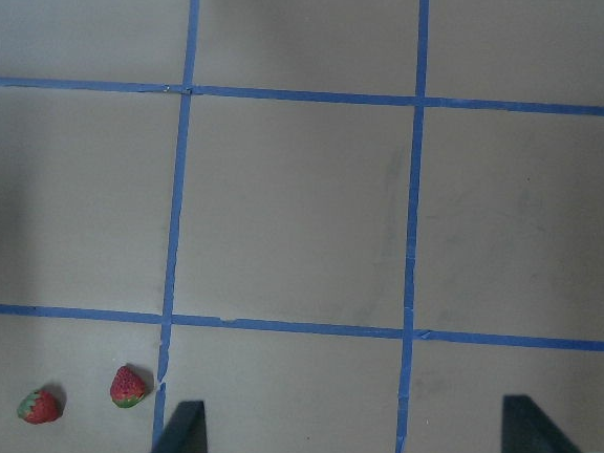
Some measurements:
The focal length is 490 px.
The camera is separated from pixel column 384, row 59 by 50.0 cm.
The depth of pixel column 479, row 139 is 49.1 cm.
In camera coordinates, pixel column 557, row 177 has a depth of 48.5 cm.
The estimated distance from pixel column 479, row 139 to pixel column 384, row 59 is 12.8 cm.
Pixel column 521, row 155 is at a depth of 48.8 cm.
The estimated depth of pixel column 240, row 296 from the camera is 49.4 cm.
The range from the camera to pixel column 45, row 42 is 51.9 cm.
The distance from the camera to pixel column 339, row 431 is 48.2 cm.
